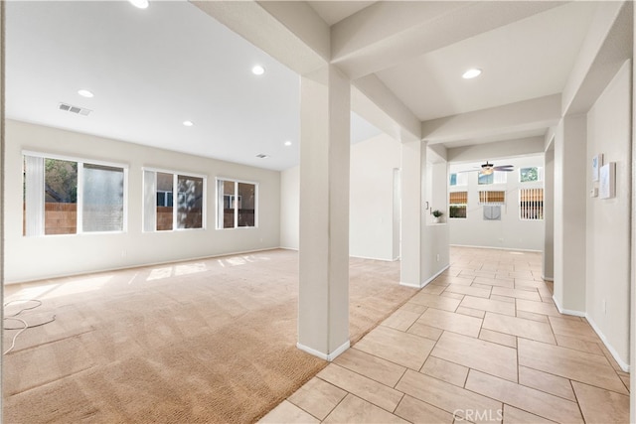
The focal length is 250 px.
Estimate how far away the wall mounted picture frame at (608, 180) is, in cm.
219.1
